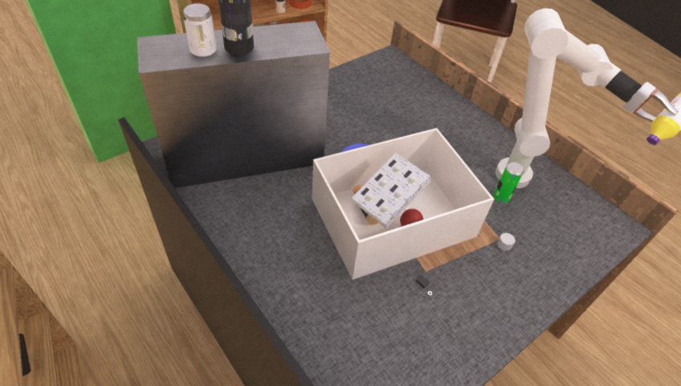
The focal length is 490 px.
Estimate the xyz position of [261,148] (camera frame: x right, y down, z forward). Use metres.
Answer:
(-0.236, -0.133, 1.454)

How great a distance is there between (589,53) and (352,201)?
78.5 centimetres

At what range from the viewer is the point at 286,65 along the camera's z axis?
126.3 centimetres

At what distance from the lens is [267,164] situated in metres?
1.512

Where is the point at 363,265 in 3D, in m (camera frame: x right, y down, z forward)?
(0.060, 0.190, 1.273)

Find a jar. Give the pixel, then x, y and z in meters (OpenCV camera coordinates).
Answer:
(200, 30), at (-0.334, -0.387, 1.162)

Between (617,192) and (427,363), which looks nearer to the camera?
(427,363)

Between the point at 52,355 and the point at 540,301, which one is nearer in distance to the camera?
the point at 540,301

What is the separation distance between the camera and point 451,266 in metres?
1.355

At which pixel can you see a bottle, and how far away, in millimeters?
(666, 124), 1358 millimeters

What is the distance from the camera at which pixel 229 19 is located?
1167 mm

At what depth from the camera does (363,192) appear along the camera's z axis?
1344 mm

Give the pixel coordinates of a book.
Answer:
[391,190]

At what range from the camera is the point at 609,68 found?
141.9 cm

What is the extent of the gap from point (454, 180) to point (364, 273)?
0.397 metres

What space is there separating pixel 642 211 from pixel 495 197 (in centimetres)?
43.9

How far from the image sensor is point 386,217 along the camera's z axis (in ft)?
4.241

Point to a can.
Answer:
[508, 182]

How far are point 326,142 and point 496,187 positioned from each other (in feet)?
1.871

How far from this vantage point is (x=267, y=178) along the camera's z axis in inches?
60.02

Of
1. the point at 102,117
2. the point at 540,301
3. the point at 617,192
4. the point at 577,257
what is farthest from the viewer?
the point at 102,117
